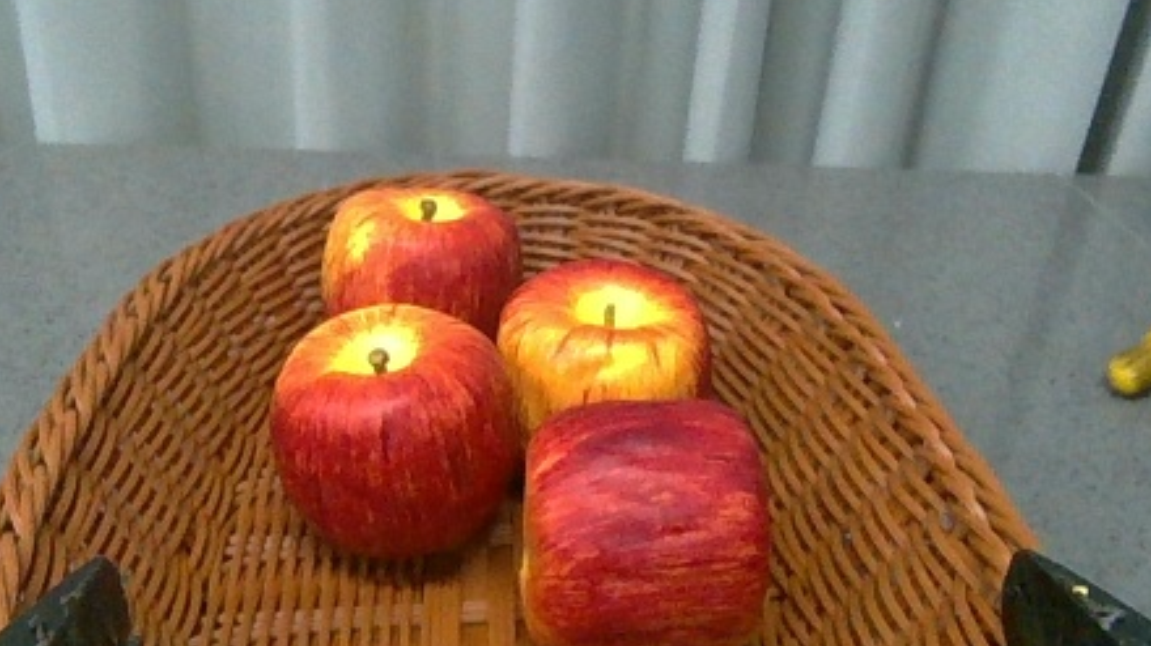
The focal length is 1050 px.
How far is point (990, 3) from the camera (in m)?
0.622
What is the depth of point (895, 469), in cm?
27.9
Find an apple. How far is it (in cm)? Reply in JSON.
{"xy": [647, 529], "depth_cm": 24.4}
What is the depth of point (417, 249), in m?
0.347
